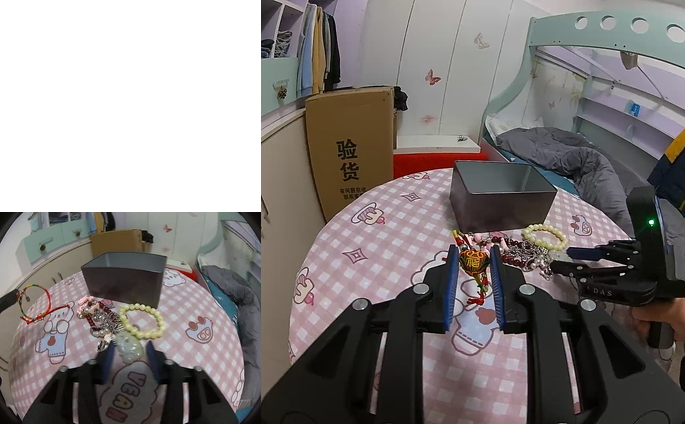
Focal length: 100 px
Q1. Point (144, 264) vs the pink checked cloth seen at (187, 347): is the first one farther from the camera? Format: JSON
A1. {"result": true}

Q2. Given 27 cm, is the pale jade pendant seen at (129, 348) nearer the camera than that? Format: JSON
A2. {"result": true}

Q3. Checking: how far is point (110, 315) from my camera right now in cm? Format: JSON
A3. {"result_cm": 15.4}

